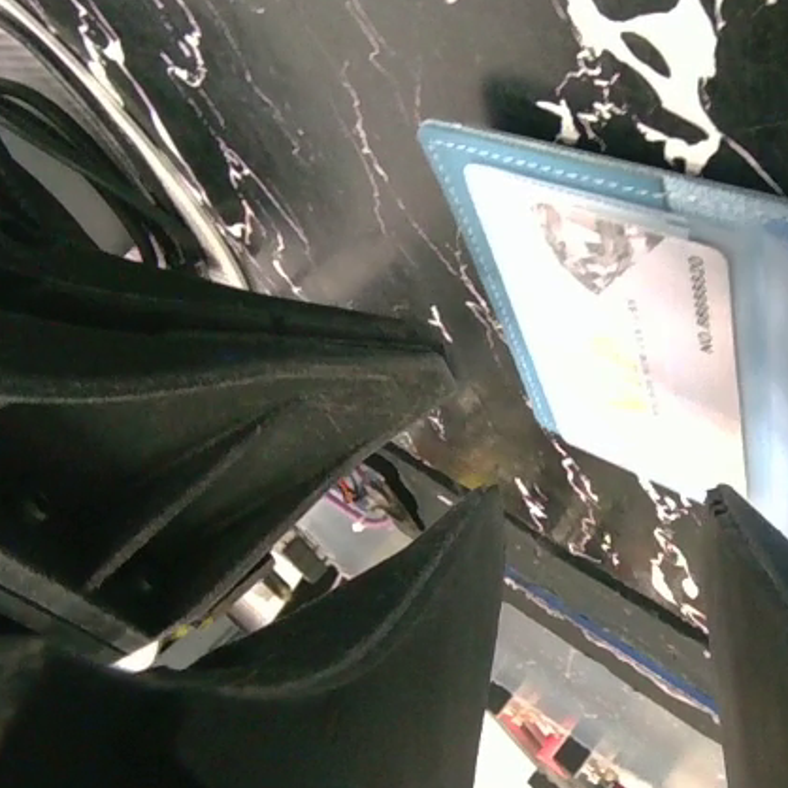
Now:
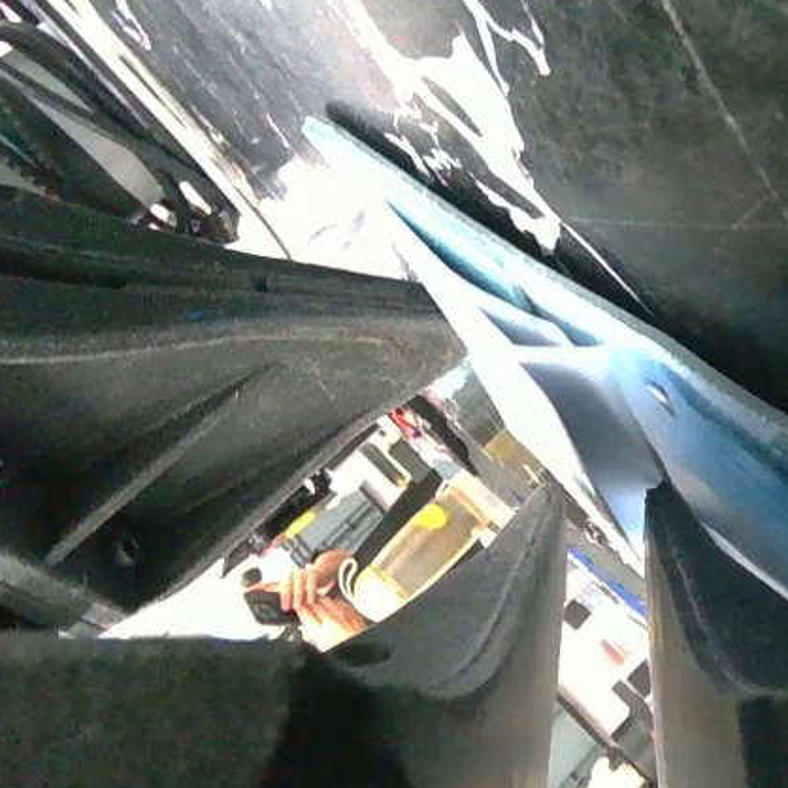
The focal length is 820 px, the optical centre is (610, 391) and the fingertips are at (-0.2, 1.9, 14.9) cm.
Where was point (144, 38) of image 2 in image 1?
[197, 72]
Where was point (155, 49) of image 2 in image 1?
[207, 83]
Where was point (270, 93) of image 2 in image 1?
[382, 97]
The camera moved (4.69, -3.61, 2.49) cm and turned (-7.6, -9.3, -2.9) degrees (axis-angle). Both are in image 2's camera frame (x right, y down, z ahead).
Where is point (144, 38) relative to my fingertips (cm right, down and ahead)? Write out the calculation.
In image 1: (197, 72)
Lens distortion: small
Without the rotation = (197, 72) rotated by (7.6, 9.3, 2.9) degrees = (352, -52)
Shift in x = 352 - 144 = 208 px
Pixels from centre = 352 - 610 = -258 px
Depth = (focal length · move right - pixels from centre · move ahead) / shift = (820 · 4.69 - (-258) · 2.49) / 208 = (3845.8 - (-642.42)) / 208 = 4488.22 / 208 = 21.6 cm
Right of the camera ≈ -12.4 cm
Down from the camera ≈ -9.4 cm
From the fingertips = (right, down, depth) - fingertips = (-12.4, -9.4, 21.6) - (-0.2, 1.9, 14.9) = (-12.2, -11.3, 6.7) cm
Would closing now pinch that exact spot? no
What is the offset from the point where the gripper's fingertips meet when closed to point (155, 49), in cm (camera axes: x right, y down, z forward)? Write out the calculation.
In image 1: (207, 83)
Lens distortion: small
Without the rotation = (207, 83) rotated by (7.6, 9.3, 2.9) degrees = (361, -41)
Shift in x = 361 - 155 = 206 px
Pixels from centre = 361 - 610 = -249 px
Depth = (focal length · move right - pixels from centre · move ahead) / shift = (820 · 4.69 - (-249) · 2.49) / 206 = (3845.8 - (-620.01)) / 206 = 4465.81 / 206 = 21.7 cm
Right of the camera ≈ -12.2 cm
Down from the camera ≈ -9.1 cm
From the fingertips = (right, down, depth) - fingertips = (-12.2, -9.1, 21.7) - (-0.2, 1.9, 14.9) = (-12.0, -11.0, 6.8) cm
Would closing now pinch that exact spot? no
